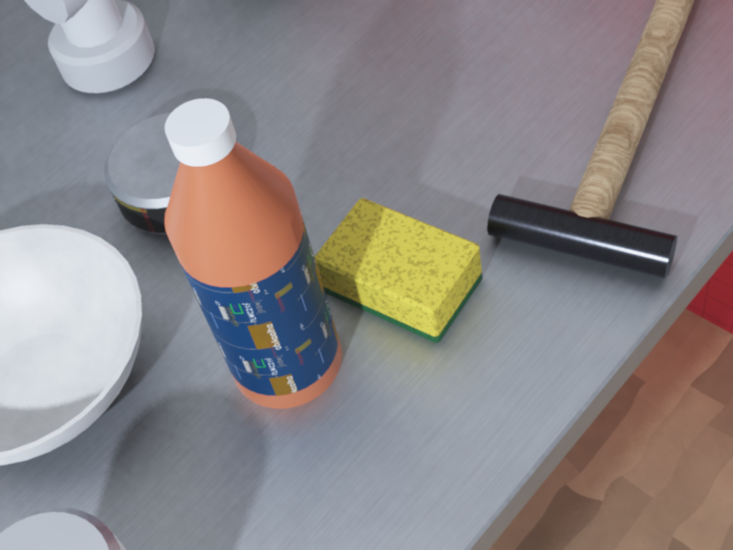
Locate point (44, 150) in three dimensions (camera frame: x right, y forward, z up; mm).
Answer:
(-233, 805, 90)

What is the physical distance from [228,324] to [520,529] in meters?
0.884

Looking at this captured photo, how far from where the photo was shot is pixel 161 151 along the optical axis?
738mm

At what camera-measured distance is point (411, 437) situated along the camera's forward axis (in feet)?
2.052

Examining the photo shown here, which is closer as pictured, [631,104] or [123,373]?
[123,373]

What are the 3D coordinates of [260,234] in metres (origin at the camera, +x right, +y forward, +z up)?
(-0.051, 0.533, 0.019)

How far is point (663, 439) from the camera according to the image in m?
1.418

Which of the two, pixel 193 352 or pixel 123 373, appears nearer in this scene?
pixel 123 373

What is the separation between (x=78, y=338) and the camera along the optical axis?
695 millimetres

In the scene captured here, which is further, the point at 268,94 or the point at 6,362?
the point at 268,94

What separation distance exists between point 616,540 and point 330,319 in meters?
0.841

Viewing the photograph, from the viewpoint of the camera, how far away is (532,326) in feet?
2.155

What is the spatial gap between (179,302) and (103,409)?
0.352 ft

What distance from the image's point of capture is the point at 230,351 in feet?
2.003

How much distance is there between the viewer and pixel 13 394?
67.7 cm

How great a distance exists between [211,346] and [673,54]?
36.5 centimetres

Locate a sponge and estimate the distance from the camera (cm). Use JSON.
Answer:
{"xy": [399, 268], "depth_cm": 65.3}

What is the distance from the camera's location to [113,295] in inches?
26.90
